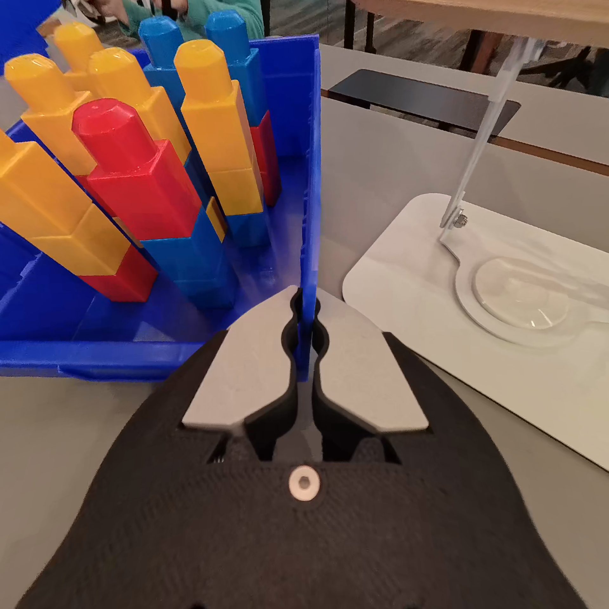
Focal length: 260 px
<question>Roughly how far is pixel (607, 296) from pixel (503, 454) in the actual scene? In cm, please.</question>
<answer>14.3 cm.</answer>
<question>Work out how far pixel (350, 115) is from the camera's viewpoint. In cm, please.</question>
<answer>35.8 cm.</answer>
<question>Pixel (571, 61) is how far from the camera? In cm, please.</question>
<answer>170.2 cm.</answer>
